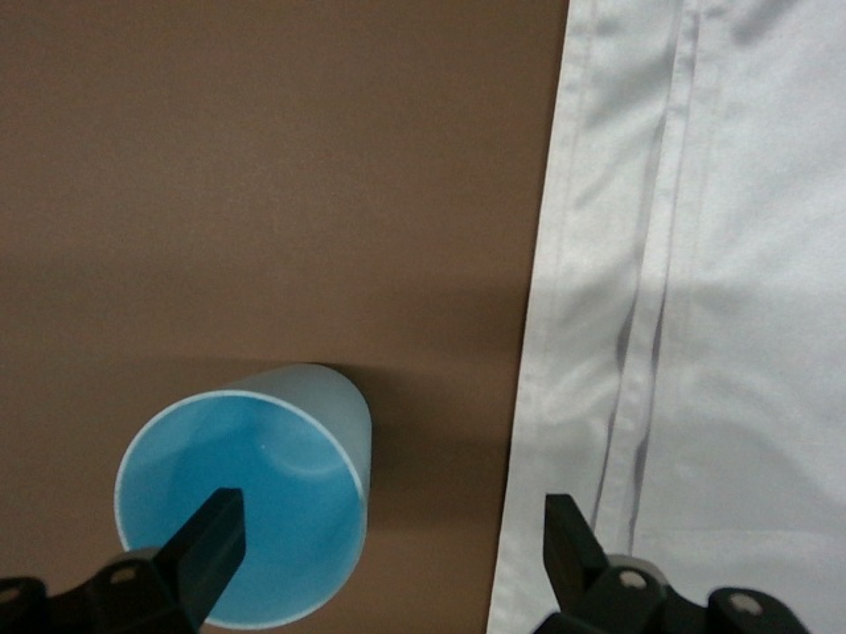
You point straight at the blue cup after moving 0.06 m to the left and 0.00 m up.
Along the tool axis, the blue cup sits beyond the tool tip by 0.07 m.
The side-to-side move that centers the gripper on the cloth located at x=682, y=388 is 0.12 m to the right.
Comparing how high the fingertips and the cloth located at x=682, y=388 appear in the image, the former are lower.
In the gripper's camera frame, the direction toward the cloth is up.
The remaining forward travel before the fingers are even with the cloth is 0.06 m.
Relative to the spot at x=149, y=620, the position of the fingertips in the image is higher.
